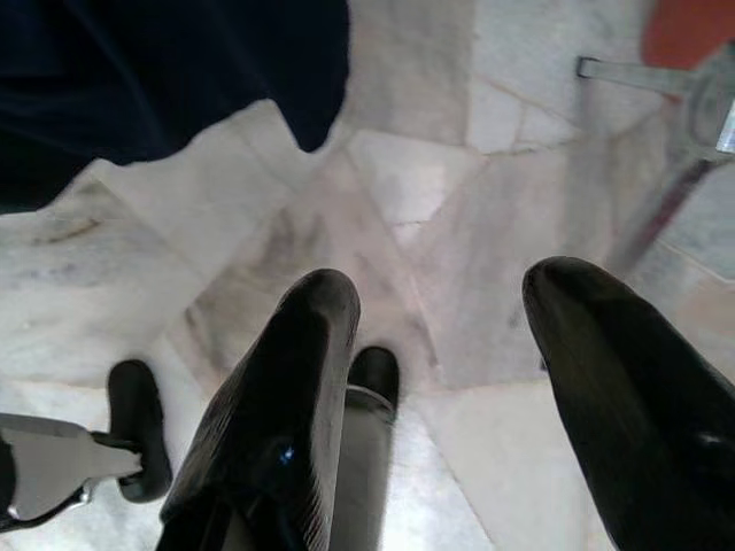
Q: Find the depth of the pale marble floor located at [461, 195]. Measure in inches.
A: around 24.6 in
Q: Between the spot at [66, 424] and the spot at [511, 248], how much farther out is the latter (inches)?
A: around 7.3 in
Q: How far is the spot at [299, 235] from where the picture was taken (inches)?
A: around 24.5 in
